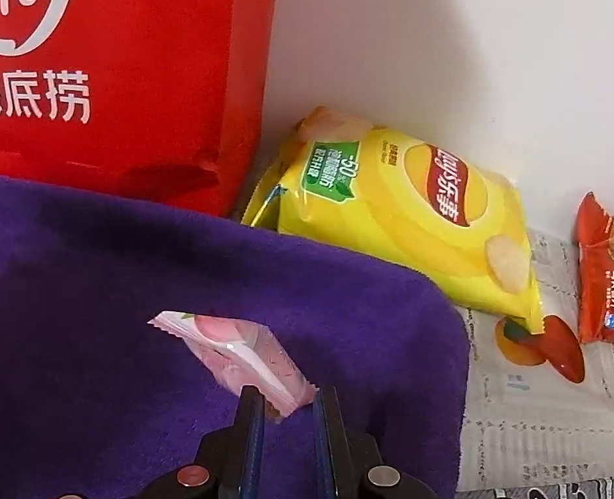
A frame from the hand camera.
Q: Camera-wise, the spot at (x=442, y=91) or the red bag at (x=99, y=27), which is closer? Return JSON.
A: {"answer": "red bag at (x=99, y=27)"}
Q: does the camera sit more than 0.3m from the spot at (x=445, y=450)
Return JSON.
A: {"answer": false}
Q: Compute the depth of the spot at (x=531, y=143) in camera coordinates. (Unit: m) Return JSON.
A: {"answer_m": 0.266}
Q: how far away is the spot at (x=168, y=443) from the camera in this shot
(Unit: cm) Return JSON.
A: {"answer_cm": 14.1}
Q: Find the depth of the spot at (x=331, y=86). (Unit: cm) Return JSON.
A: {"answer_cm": 25.9}
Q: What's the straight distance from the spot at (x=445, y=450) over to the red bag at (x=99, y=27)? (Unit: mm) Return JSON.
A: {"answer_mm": 217}
